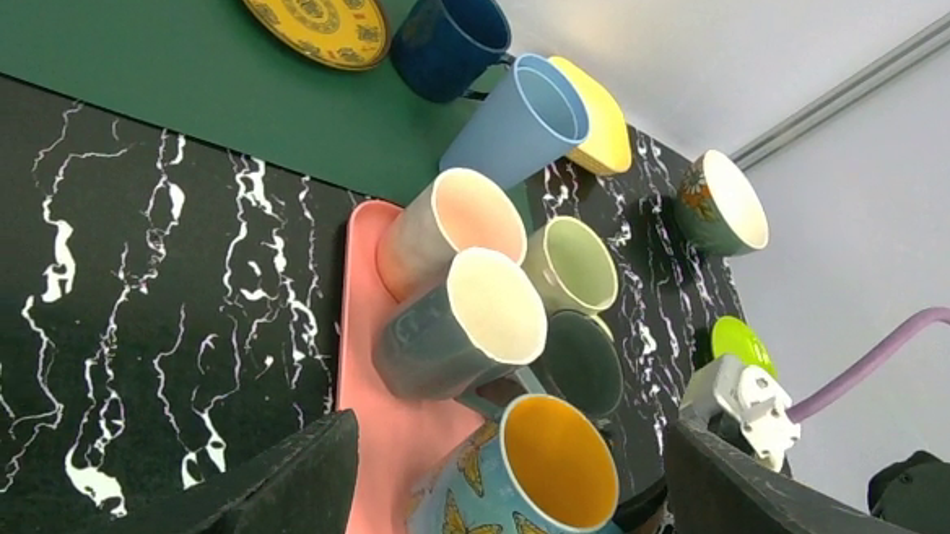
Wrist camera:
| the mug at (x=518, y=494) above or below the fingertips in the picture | Below. |
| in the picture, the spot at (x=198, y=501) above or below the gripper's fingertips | Below. |
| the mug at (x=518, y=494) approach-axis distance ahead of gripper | 7cm. |
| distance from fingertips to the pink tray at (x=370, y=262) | 37cm. |
